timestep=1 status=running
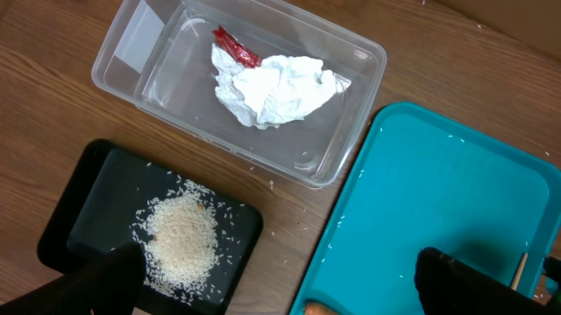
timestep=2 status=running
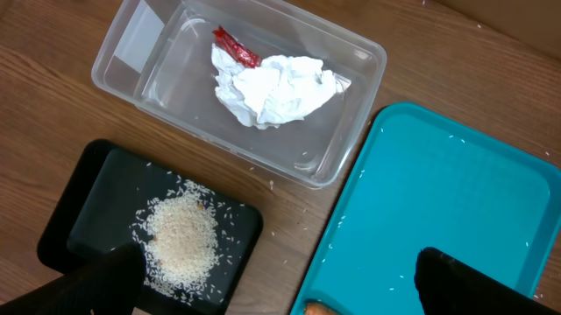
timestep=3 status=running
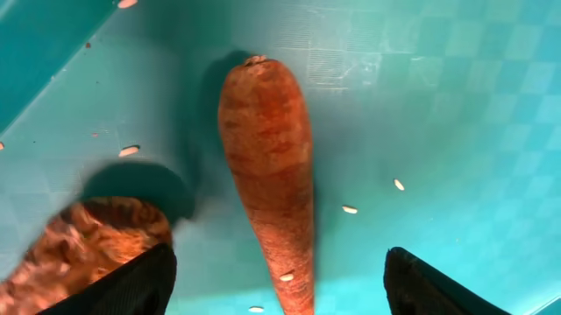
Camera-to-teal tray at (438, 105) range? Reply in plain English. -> 0.111 m from the camera.
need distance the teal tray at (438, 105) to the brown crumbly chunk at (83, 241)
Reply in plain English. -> That's roughly 0.134 m.
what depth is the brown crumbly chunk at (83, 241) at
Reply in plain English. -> Roughly 0.089 m.
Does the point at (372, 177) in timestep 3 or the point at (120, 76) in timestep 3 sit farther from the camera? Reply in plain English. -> My answer is the point at (372, 177) in timestep 3.
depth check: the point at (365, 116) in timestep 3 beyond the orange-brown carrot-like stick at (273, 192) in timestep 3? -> Yes.
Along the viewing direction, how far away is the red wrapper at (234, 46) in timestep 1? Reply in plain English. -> Roughly 0.397 m from the viewpoint.
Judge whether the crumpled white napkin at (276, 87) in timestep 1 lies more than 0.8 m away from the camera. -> No.
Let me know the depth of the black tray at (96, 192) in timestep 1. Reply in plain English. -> Estimated at 0.422 m.
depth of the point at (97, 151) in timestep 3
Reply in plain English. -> Estimated at 0.095 m.
